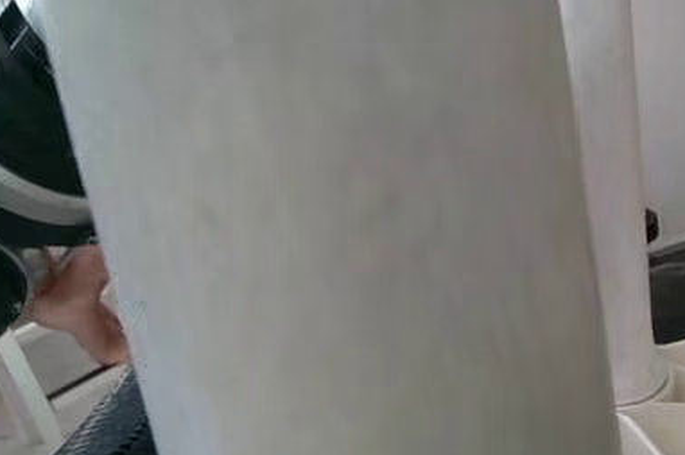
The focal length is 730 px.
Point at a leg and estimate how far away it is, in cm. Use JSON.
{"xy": [339, 260], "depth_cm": 5.4}
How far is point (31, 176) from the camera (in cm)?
19.6
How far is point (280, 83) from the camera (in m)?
0.053
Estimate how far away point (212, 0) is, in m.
0.052
